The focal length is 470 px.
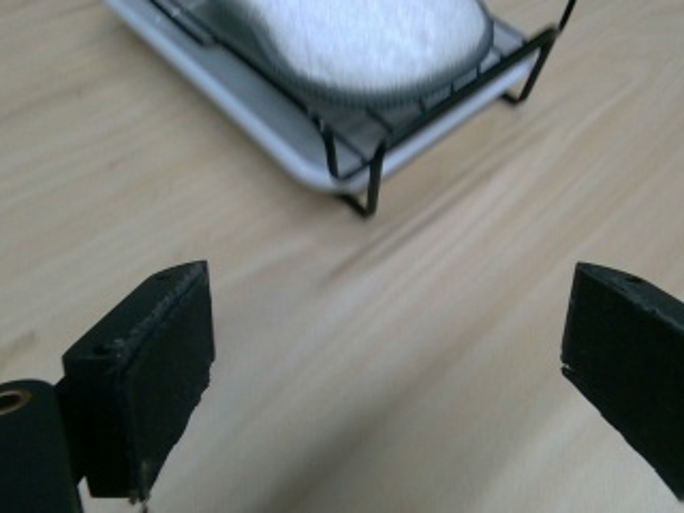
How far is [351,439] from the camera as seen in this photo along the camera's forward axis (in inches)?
5.81

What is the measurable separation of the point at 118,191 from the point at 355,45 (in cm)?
11.3

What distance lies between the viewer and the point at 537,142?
22.0 cm

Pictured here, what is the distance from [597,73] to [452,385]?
0.199 metres

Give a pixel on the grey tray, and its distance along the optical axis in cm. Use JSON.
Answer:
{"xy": [249, 118], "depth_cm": 18.6}

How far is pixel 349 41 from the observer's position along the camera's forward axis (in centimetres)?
17.0

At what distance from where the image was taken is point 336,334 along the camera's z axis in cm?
16.6

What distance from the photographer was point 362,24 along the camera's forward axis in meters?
0.173

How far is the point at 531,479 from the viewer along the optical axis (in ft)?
0.472

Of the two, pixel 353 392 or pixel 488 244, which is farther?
pixel 488 244

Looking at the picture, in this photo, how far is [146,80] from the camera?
23.1cm

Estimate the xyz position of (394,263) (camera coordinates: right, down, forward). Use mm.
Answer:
(21, 3, 182)

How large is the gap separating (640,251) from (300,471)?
0.160 m

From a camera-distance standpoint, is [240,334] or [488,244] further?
[488,244]

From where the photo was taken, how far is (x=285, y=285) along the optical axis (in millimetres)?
175

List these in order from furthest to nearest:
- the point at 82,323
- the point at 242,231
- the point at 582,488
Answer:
the point at 242,231
the point at 82,323
the point at 582,488

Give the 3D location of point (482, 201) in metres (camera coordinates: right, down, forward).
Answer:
(0.060, -0.024, 0.200)

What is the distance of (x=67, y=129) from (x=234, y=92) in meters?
0.080
